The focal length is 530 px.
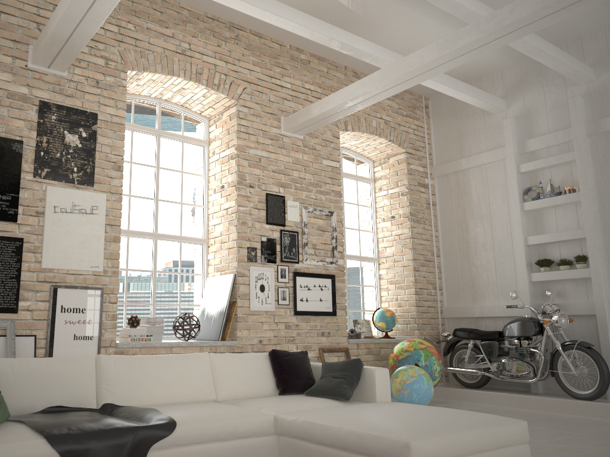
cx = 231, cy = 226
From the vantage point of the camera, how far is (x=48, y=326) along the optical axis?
4.84m

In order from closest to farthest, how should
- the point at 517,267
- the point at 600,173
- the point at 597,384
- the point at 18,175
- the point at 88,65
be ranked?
the point at 18,175
the point at 88,65
the point at 597,384
the point at 600,173
the point at 517,267

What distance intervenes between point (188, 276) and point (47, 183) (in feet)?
7.17

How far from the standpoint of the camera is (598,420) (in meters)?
5.81

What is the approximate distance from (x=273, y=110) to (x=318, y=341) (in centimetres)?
300

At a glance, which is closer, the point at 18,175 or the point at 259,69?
the point at 18,175

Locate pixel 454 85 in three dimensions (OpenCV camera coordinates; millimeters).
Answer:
(2955, -1862, 7036)

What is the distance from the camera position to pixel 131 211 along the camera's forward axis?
6.26m

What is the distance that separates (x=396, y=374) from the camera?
5.58 m

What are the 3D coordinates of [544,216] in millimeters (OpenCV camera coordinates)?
(4190, -127, 7124)

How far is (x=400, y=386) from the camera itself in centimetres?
547

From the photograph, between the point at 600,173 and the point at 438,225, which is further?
the point at 438,225

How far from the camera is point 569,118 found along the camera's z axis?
699 cm

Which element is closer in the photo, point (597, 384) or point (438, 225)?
point (597, 384)

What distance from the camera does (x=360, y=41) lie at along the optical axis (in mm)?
6066

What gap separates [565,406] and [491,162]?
345 centimetres

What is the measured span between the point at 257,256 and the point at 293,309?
0.84m

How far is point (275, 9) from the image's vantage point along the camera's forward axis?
5.37 meters

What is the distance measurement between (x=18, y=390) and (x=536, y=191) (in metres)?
6.91

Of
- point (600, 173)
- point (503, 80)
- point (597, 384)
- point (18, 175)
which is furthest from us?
point (503, 80)

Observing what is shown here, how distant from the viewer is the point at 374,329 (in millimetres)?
8248

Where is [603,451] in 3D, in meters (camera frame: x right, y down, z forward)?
(3.02, 1.84, 4.32)

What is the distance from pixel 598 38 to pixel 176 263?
610 centimetres
